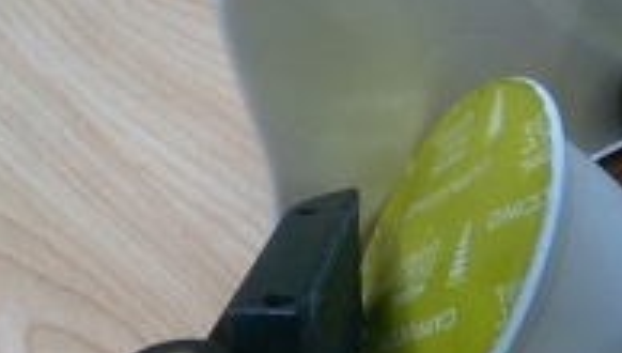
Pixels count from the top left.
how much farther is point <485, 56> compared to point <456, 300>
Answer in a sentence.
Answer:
Point <485, 56> is more remote from the camera than point <456, 300> by 3.0 cm.
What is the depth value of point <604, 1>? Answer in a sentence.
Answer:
The range from the camera to point <604, 1> is 12.0 cm.
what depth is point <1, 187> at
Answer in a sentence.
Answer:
The camera sees point <1, 187> at a depth of 21.2 cm.
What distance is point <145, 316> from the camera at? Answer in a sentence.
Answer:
Seen from the camera, point <145, 316> lies at a depth of 17.8 cm.
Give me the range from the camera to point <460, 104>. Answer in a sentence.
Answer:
The distance between the lens and point <460, 104> is 9.4 cm.
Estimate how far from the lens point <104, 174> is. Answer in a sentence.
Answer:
Point <104, 174> lies at roughly 20.8 cm from the camera.
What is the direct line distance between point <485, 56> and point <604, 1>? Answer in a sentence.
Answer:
The 3D distance between point <485, 56> and point <604, 1> comes to 3.1 cm.
